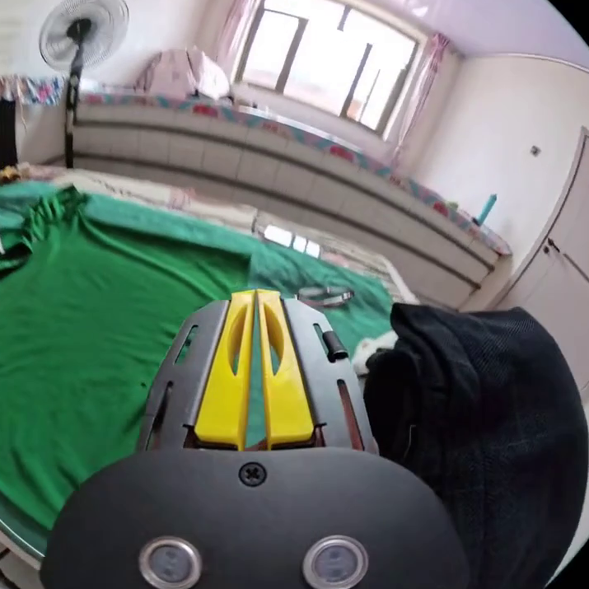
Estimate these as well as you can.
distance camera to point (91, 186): 24.4 inches
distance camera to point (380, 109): 110.6 inches
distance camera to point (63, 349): 9.5 inches
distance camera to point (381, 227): 67.3 inches
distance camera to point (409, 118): 104.1 inches
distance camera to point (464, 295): 88.8 inches
